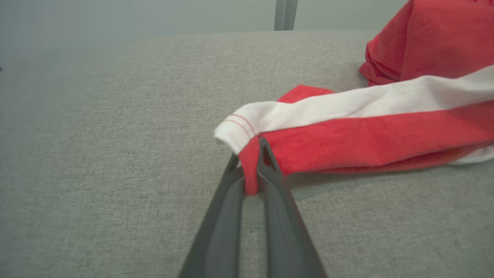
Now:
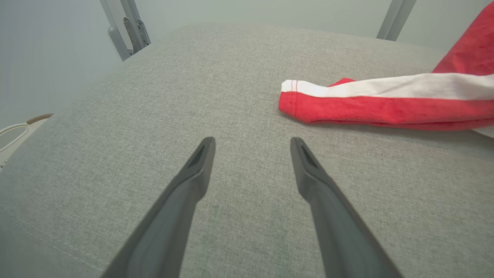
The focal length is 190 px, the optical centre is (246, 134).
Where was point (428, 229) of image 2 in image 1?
out of view
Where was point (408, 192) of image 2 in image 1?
out of view
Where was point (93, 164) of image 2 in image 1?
out of view
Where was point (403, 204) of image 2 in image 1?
out of view
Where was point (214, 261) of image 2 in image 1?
out of view
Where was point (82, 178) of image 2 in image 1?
out of view
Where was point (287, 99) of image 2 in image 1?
moved
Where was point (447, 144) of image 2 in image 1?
[340, 185]
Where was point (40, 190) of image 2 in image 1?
out of view
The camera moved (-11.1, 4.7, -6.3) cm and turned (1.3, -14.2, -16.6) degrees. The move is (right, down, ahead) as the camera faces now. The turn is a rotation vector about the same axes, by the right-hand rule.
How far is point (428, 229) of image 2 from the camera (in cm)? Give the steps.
In image 1: out of view, so can't triangulate
Depth by eye ≈ 12.8 cm
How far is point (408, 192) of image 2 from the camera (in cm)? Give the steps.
In image 1: out of view, so can't triangulate
Depth by eye ≈ 14.3 cm
